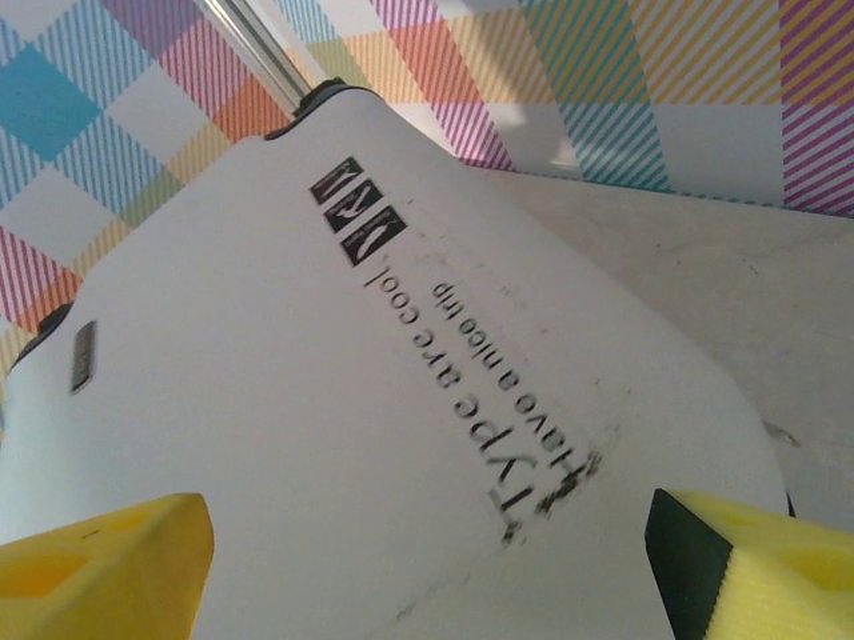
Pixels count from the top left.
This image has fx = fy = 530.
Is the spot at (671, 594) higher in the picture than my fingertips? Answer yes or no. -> No
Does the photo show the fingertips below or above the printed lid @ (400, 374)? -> Below
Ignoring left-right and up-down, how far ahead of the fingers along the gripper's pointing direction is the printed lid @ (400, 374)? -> Approximately 73 mm
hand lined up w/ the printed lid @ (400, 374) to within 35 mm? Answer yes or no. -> Yes
